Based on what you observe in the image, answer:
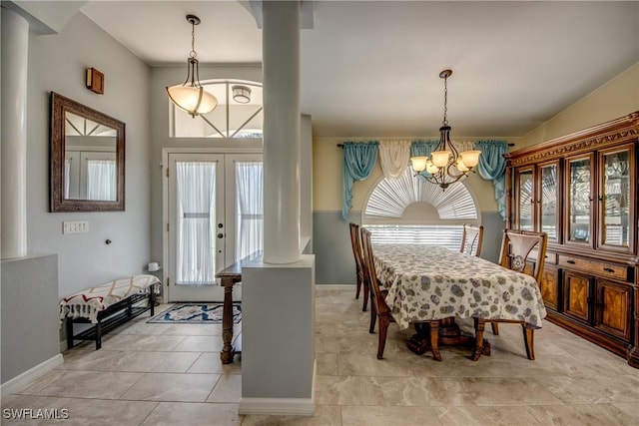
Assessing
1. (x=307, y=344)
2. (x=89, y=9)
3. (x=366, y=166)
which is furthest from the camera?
(x=366, y=166)

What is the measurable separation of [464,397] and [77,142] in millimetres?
3957

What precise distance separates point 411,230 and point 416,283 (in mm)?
2434

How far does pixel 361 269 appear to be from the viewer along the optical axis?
339 centimetres

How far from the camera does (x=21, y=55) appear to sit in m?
2.03

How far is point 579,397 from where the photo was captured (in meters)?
1.84

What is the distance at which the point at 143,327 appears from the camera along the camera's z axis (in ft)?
9.57

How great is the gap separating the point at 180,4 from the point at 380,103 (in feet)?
7.77

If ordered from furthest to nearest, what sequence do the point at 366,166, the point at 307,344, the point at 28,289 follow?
the point at 366,166, the point at 28,289, the point at 307,344

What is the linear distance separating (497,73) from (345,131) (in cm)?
198

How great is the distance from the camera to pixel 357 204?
14.5 feet

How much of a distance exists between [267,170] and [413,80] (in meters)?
2.29

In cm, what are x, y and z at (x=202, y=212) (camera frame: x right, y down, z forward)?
(-159, -1, 371)

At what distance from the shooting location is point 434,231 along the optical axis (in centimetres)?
440

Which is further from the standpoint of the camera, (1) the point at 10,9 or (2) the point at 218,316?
(2) the point at 218,316

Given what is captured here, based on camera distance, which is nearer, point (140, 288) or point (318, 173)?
point (140, 288)

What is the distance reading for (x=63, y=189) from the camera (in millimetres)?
2512

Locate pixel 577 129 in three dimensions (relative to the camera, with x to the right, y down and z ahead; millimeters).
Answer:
(3222, -1047, 3416)

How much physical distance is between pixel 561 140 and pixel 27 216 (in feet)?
16.9

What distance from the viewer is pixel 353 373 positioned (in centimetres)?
209

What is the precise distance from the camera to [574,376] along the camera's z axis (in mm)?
2068

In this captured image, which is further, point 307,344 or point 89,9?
point 89,9

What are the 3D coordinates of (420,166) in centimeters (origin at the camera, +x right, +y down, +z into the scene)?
(102, -47, 276)
